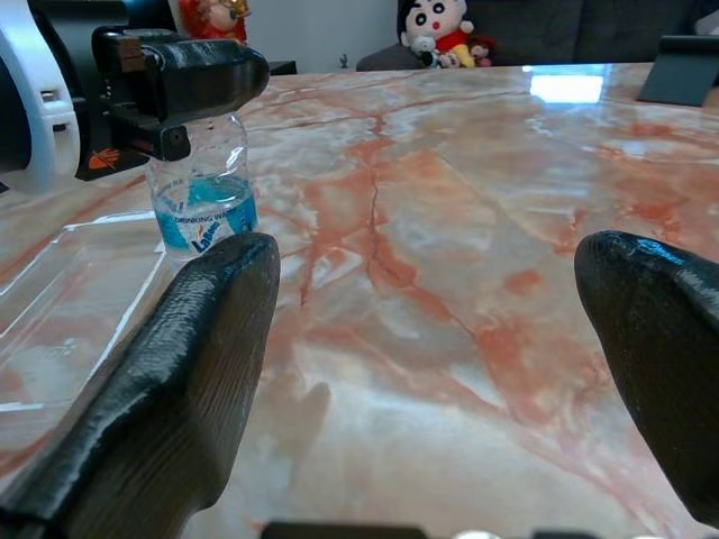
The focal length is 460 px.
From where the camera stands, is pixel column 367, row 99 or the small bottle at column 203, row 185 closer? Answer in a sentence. Depth-wise, of pixel column 367, row 99 and the small bottle at column 203, row 185, the nearer is the small bottle at column 203, row 185.
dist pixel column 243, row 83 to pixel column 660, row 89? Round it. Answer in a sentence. The distance separating pixel column 243, row 83 and pixel column 660, row 89 is roughly 53 cm.
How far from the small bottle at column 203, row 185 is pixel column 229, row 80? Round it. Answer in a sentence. The vector from pixel column 229, row 80 to the small bottle at column 203, row 185 has a length of 6 cm.
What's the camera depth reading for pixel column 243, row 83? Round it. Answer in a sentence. Pixel column 243, row 83 appears at a camera distance of 20 cm.
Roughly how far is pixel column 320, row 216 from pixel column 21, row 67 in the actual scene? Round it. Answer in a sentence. Pixel column 320, row 216 and pixel column 21, row 67 are 23 cm apart.
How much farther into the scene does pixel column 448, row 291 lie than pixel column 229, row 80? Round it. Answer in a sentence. With pixel column 229, row 80 set to zero depth, pixel column 448, row 291 sits at 7 cm.
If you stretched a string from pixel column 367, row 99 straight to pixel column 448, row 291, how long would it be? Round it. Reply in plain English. Straight-line distance, pixel column 367, row 99 to pixel column 448, row 291: 47 cm.
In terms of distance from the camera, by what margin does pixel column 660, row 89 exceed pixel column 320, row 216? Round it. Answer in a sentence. Behind pixel column 320, row 216, at a greater camera distance, sits pixel column 660, row 89, by 17 cm.
